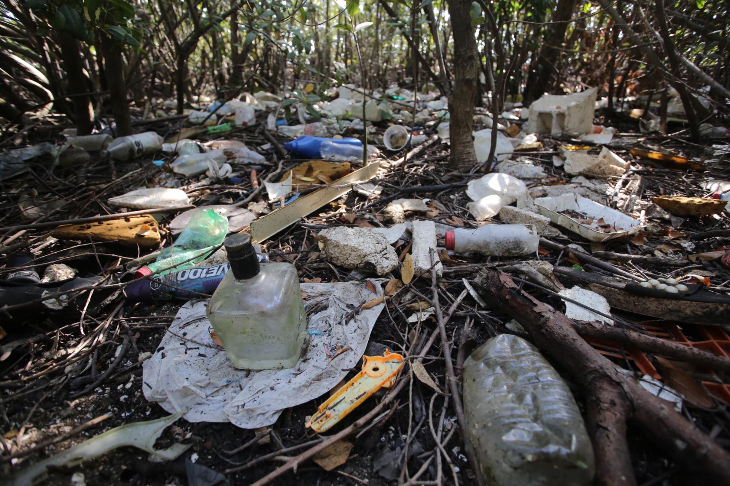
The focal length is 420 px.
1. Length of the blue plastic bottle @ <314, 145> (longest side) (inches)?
Approximately 9.1 in
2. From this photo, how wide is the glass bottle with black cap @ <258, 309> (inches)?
Approximately 4.8 in
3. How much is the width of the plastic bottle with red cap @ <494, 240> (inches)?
Approximately 2.2 in
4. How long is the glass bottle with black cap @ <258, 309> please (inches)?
Approximately 7.2 in
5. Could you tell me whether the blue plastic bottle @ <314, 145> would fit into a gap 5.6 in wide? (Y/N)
Y
